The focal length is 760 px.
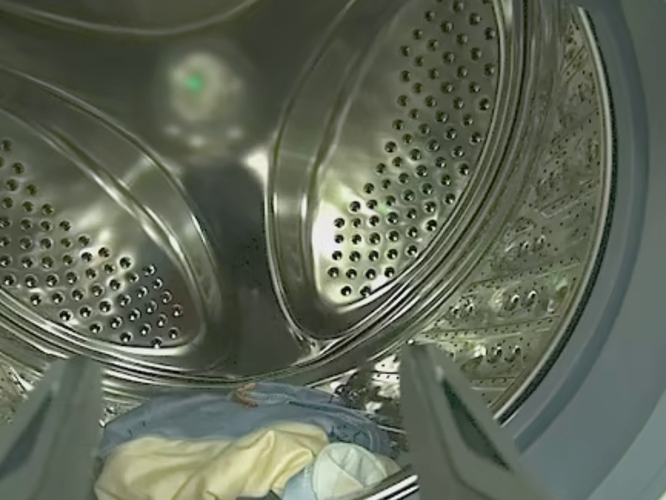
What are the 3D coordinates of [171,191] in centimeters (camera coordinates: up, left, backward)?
(4.5, 12.9, -58.6)

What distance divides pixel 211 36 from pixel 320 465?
0.983ft

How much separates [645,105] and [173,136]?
0.372m

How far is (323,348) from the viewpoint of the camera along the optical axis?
65.8 centimetres

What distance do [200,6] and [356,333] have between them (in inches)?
11.84

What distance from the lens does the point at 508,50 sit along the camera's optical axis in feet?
1.942

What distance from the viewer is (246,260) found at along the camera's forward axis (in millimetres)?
620

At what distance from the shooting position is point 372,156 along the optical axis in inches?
24.07

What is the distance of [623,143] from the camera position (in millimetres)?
298

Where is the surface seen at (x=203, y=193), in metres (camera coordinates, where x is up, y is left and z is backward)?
(0.044, 0.104, -0.588)

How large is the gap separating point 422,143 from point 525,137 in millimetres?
79

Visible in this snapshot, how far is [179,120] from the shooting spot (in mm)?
555

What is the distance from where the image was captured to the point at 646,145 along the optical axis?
0.934 ft

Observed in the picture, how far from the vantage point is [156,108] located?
548 mm

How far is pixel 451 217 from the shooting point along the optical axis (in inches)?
25.16

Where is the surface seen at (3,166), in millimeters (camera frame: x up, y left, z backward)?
(63, 253, -558)
